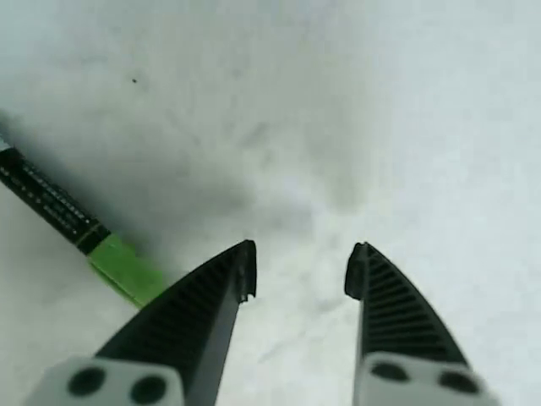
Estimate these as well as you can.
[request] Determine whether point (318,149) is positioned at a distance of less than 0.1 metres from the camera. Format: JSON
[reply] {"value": false}
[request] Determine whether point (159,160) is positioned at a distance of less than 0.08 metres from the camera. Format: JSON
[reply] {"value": false}
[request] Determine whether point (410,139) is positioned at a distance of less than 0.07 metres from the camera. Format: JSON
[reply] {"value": false}
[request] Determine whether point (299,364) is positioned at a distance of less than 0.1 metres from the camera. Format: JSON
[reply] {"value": false}
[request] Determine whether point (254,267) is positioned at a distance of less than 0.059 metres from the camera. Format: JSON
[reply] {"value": false}
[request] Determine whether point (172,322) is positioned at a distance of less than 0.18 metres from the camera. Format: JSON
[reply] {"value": true}
